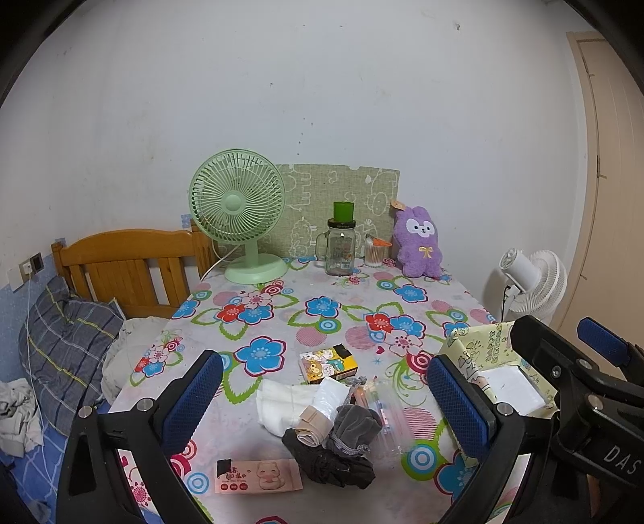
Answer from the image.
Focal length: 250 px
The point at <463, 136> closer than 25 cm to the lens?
No

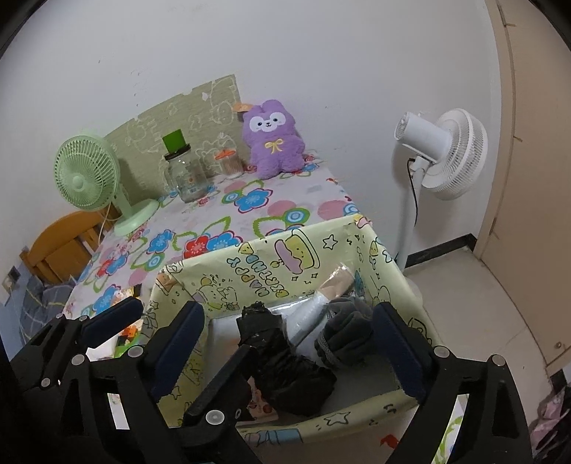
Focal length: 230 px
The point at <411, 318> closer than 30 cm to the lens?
Yes

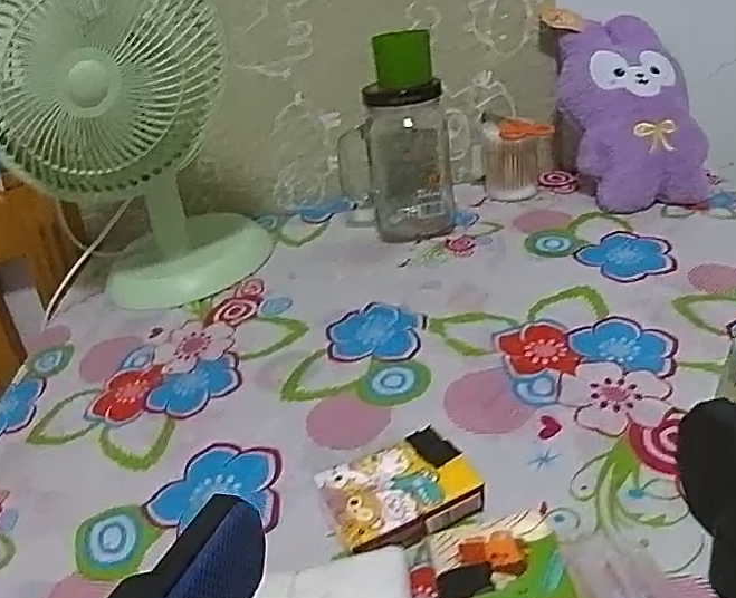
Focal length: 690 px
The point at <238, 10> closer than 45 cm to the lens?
No

